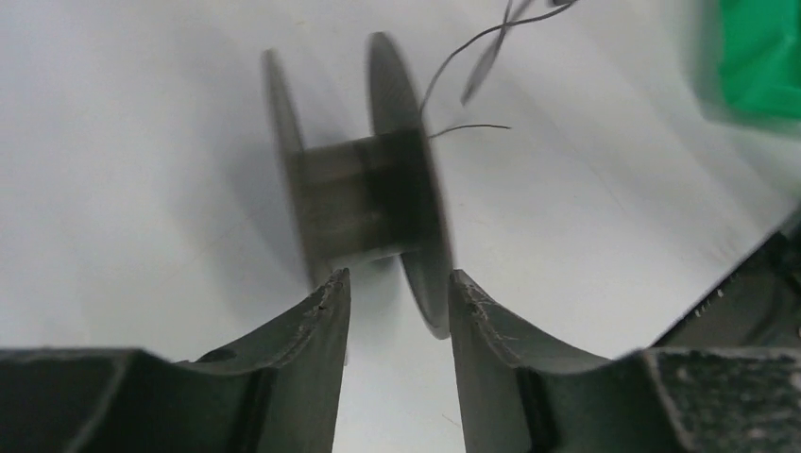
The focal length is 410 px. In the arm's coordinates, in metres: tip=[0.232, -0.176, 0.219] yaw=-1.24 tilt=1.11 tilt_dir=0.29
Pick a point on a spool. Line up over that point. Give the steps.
Spool: pixel (363, 186)
Where the gripper would land: (382, 306)
Gap right in the image ≈ -0.015 m
Gap up in the image ≈ 0.061 m
Image right, in the arm's axes = (cos(yaw), sin(yaw)) = (cos(-1.24), sin(-1.24)) = (0.325, -0.946)
Image up, in the arm's axes = (-sin(yaw), cos(yaw)) = (0.946, 0.325)
Move = gap right × image right + gap up × image up = -0.015 × (0.325, -0.946) + 0.061 × (0.946, 0.325) = (0.053, 0.034) m
Target = tip + move = (0.232, -0.176) + (0.053, 0.034) = (0.285, -0.142) m
Distance to move = √(0.053² + 0.034²) = 0.063 m
Lined up already (within 0.02 m)? 0.063 ≥ 0.02, so no
